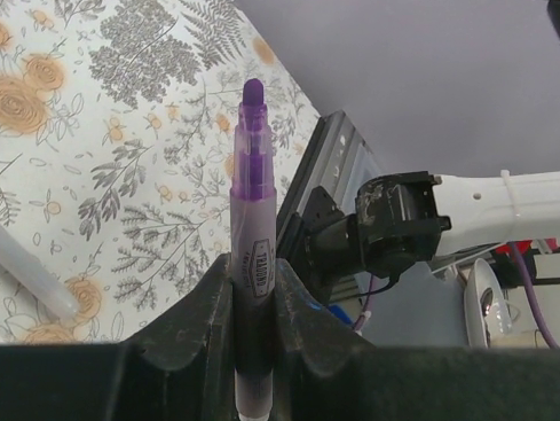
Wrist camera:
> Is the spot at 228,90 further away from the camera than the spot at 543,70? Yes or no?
no
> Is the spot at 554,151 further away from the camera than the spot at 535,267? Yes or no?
no
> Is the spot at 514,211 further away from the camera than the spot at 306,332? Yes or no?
yes
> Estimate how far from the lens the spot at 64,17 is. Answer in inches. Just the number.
14.1
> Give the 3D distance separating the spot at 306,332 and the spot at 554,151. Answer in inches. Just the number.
28.2
